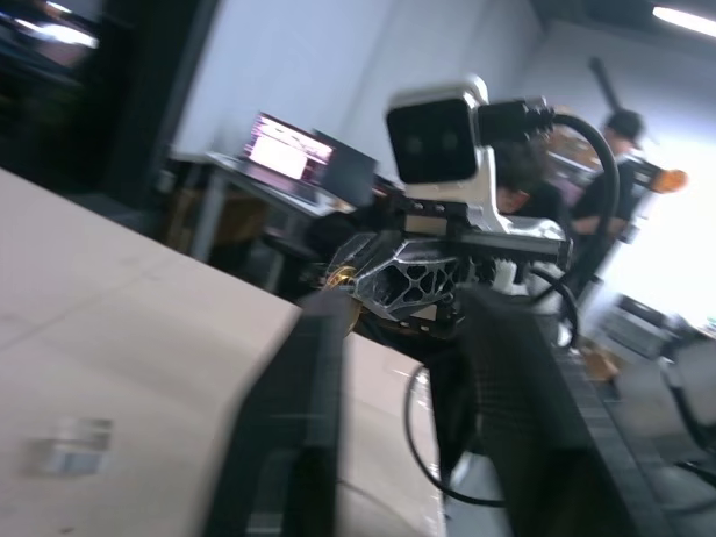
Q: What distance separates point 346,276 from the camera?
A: About 12.8 centimetres from the camera.
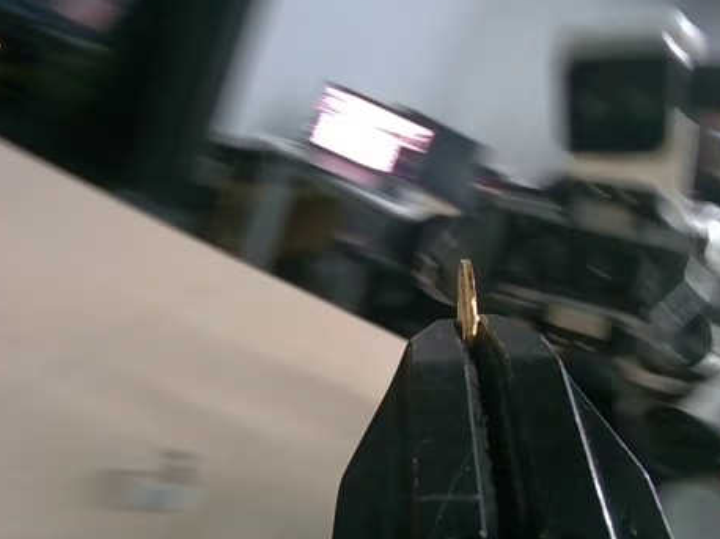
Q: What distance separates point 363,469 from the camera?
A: About 6.4 centimetres from the camera.
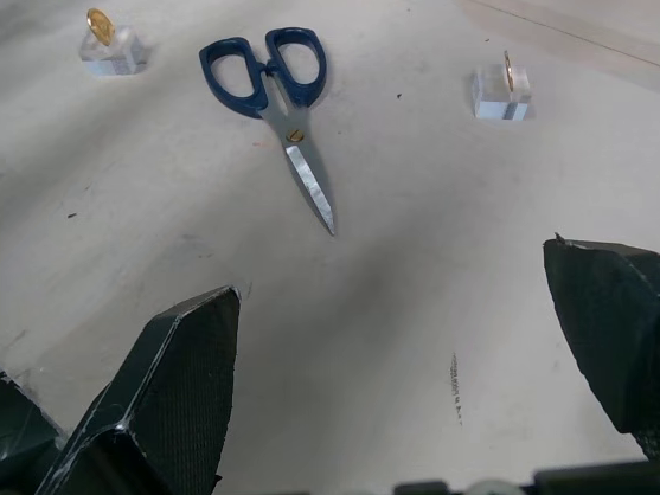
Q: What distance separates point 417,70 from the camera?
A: About 30.0 centimetres from the camera.
